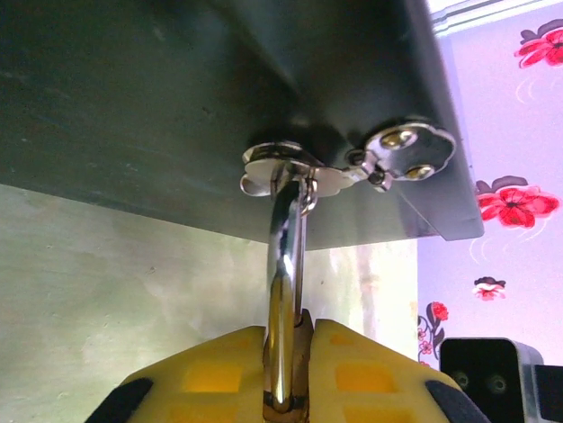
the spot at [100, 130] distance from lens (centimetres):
6.6
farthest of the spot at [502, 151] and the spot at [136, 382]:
spot at [502, 151]
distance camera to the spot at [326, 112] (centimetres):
5.8
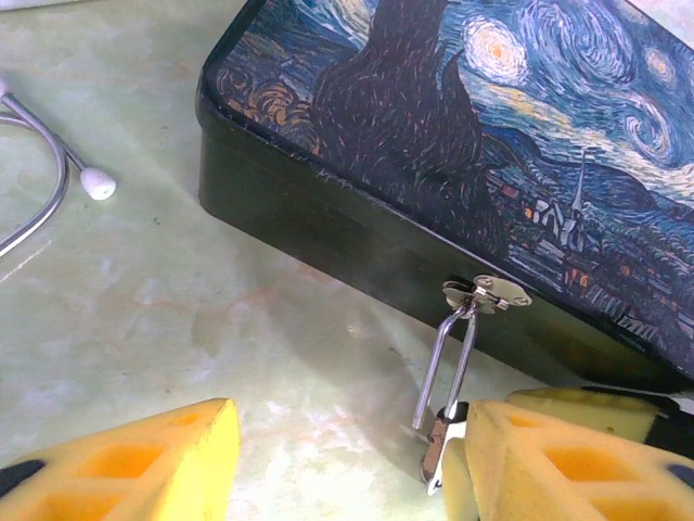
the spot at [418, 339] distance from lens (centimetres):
22.2
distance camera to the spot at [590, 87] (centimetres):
18.6
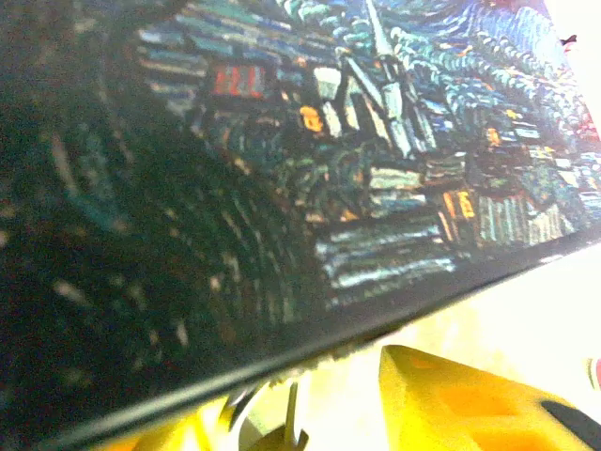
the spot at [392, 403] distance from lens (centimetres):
8.4
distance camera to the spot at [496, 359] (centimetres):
20.0
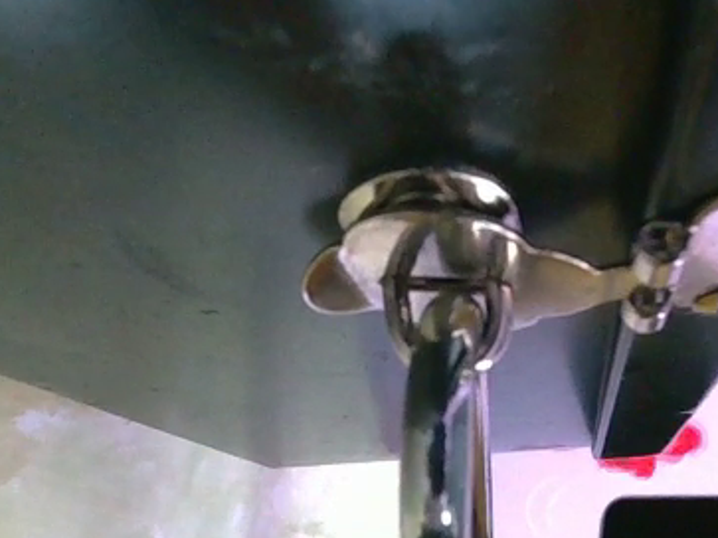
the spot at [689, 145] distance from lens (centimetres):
6.0
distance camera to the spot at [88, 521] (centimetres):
18.0
